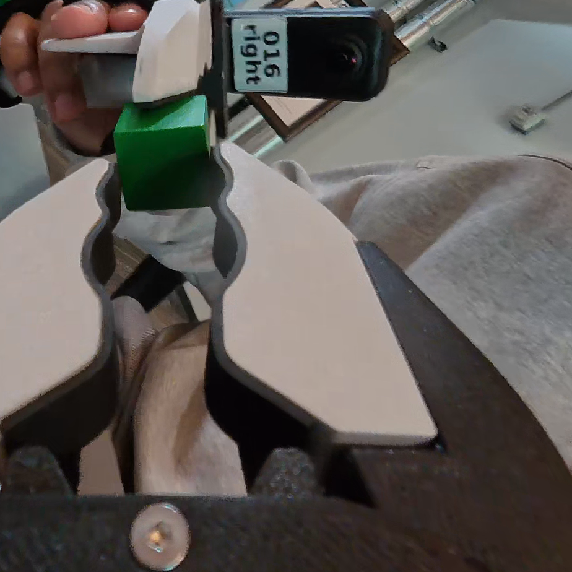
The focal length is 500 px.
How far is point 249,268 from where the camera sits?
9.1 cm

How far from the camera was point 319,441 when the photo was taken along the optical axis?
0.07 metres

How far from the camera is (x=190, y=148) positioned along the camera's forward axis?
4.90 inches

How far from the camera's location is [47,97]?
19.4 centimetres

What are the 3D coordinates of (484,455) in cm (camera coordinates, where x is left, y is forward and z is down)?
(-2.2, 7.3, 1.9)

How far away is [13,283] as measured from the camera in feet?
0.26

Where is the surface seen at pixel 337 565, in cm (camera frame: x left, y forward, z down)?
(-0.4, 5.6, 2.6)

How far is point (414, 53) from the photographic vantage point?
125.94 inches

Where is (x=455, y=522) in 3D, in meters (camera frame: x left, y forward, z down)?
(-0.017, 0.066, 0.024)

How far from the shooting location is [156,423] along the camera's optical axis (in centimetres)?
32.6

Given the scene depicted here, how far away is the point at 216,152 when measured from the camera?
121mm

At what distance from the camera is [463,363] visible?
0.273ft
